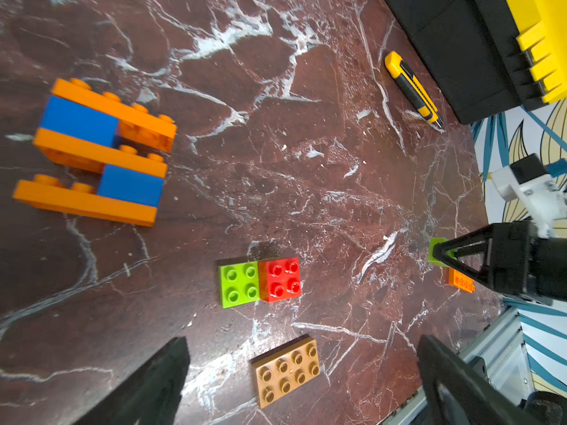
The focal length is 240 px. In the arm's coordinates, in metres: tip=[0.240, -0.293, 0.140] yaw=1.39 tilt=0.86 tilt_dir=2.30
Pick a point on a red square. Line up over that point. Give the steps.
Red square: pixel (280, 280)
Going straight down, the gripper lands at: (212, 300)
Offset right in the picture ≈ 0.047 m
Offset up in the picture ≈ 0.015 m
Picture right, in the arm's axes = (cos(yaw), sin(yaw)) = (cos(1.39), sin(1.39)) = (0.180, 0.984)
Picture up, in the arm's axes = (-sin(yaw), cos(yaw)) = (-0.984, 0.180)
Move = offset right * picture right + offset up * picture up = 0.047 * (0.180, 0.984) + 0.015 * (-0.984, 0.180) = (-0.006, 0.049) m
New position = tip + move = (0.240, -0.293) + (-0.006, 0.049) = (0.234, -0.244) m
Distance to move = sqrt((-0.006)^2 + 0.049^2) = 0.049 m
Lined up already (within 0.02 m)? 0.049 >= 0.02, so no
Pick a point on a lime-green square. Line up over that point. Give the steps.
Lime-green square: pixel (239, 285)
Going straight down, the gripper lands at: (212, 300)
Offset right in the picture ≈ 0.018 m
Offset up in the picture ≈ 0.010 m
Picture right, in the arm's axes = (cos(yaw), sin(yaw)) = (cos(1.39), sin(1.39)) = (0.180, 0.984)
Picture up, in the arm's axes = (-sin(yaw), cos(yaw)) = (-0.984, 0.180)
Move = offset right * picture right + offset up * picture up = 0.018 * (0.180, 0.984) + 0.010 * (-0.984, 0.180) = (-0.007, 0.020) m
New position = tip + move = (0.240, -0.293) + (-0.007, 0.020) = (0.233, -0.273) m
Distance to move = sqrt((-0.007)^2 + 0.020^2) = 0.021 m
Lined up already (within 0.02 m)? 0.021 >= 0.02, so no
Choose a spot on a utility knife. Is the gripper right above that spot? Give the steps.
Utility knife: pixel (414, 88)
Going straight down, the gripper lands at: (212, 300)
Offset right in the picture ≈ 0.295 m
Offset up in the picture ≈ 0.286 m
Picture right, in the arm's axes = (cos(yaw), sin(yaw)) = (cos(1.39), sin(1.39)) = (0.180, 0.984)
Picture up, in the arm's axes = (-sin(yaw), cos(yaw)) = (-0.984, 0.180)
Move = offset right * picture right + offset up * picture up = 0.295 * (0.180, 0.984) + 0.286 * (-0.984, 0.180) = (-0.228, 0.342) m
New position = tip + move = (0.240, -0.293) + (-0.228, 0.342) = (0.012, 0.049) m
Distance to move = sqrt((-0.228)^2 + 0.342^2) = 0.411 m
Lined up (within 0.02 m)? 0.411 >= 0.02, so no
